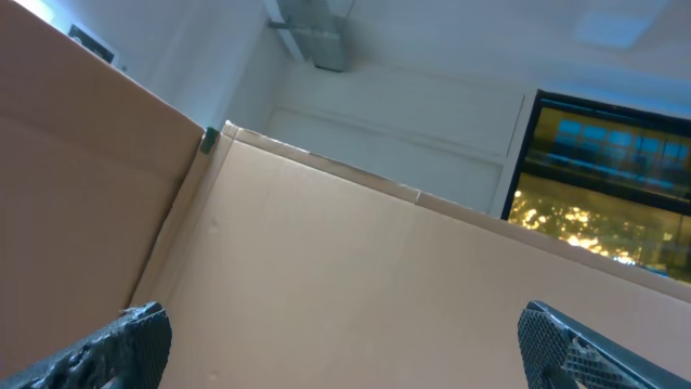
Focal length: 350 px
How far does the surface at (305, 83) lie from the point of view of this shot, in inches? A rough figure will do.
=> Looks like 117 in.
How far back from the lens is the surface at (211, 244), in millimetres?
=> I'd say 856 mm.
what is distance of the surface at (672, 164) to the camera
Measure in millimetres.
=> Roughly 2190 mm.
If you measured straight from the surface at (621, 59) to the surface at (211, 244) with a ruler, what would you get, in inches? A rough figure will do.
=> It comes to 101 in.
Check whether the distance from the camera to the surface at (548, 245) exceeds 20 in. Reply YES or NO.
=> YES
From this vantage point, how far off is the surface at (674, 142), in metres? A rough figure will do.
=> Roughly 2.21 m.
